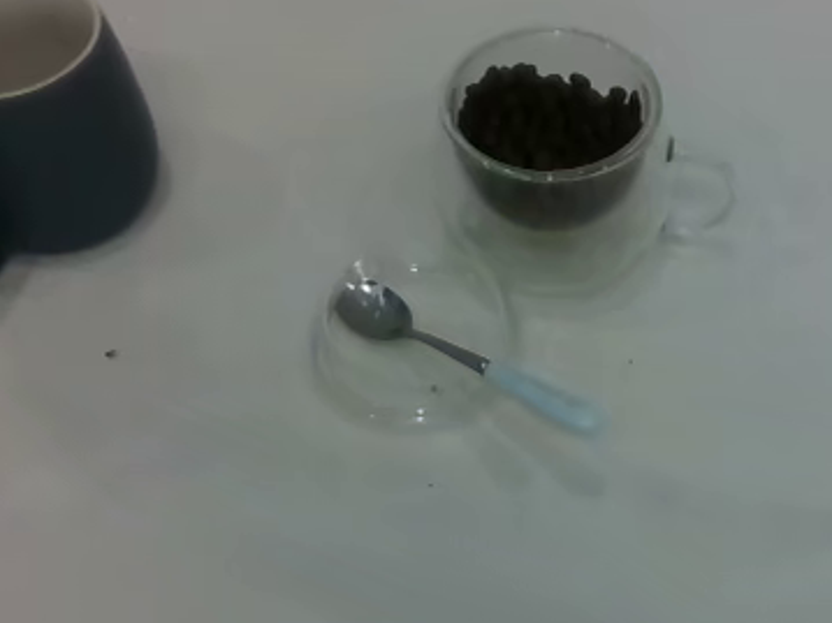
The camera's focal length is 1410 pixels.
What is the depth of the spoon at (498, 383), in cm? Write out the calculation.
True size: about 12.5 cm
Edge pixels: (336, 290), (589, 435)
Size in the image = sqrt((589 - 336)^2 + (435 - 290)^2) = 292 px
Distance = focal length * true size / size in the image = 1410 * 12.5 / 292 = 60.4 cm
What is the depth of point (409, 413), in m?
0.566
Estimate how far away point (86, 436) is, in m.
0.558
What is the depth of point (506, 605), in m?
0.521
